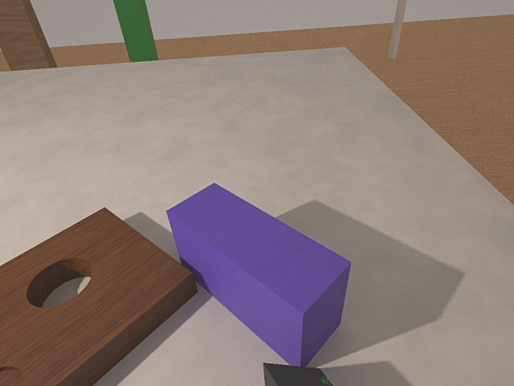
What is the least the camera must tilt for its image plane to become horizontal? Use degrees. 53 deg
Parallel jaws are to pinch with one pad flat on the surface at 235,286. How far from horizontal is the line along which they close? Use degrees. 0 deg
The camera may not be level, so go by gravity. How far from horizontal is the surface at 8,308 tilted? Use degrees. 0 deg
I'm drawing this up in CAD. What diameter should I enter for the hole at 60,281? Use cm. 4.9 centimeters
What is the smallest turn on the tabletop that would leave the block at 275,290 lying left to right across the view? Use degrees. 44 deg
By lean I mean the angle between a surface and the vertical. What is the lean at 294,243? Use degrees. 90 deg
